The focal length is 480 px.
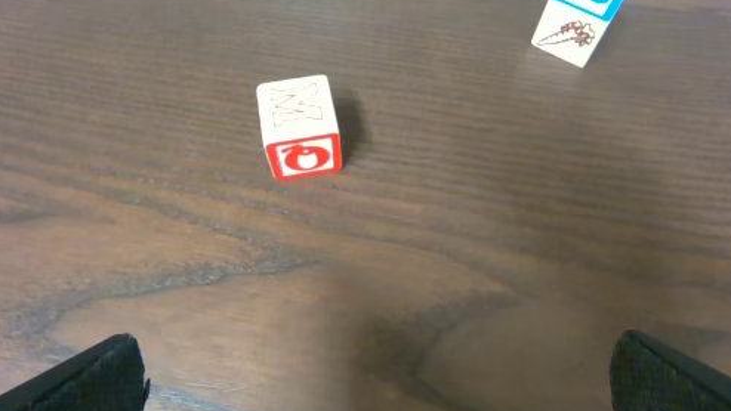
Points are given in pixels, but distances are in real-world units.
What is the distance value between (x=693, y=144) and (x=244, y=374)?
0.220 metres

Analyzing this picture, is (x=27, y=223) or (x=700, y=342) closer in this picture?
(x=700, y=342)

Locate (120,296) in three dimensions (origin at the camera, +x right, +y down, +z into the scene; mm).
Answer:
(-96, 36, 189)

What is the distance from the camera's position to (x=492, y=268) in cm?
19.4

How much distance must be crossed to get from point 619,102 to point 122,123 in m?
0.238

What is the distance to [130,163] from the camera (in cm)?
21.5

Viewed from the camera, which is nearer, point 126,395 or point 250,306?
point 126,395

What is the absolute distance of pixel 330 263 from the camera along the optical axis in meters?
0.194

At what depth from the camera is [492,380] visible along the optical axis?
0.175 meters

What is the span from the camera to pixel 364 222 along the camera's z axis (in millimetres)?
202

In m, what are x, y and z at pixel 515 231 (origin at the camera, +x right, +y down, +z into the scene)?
(0.063, 0.011, 0.200)

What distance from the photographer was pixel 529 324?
18.4cm

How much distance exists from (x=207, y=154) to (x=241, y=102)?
0.104 ft

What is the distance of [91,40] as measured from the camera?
24.8 centimetres

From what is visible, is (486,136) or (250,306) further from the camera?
(486,136)

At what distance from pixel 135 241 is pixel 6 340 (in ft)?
0.186

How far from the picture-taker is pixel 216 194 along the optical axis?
8.21 inches
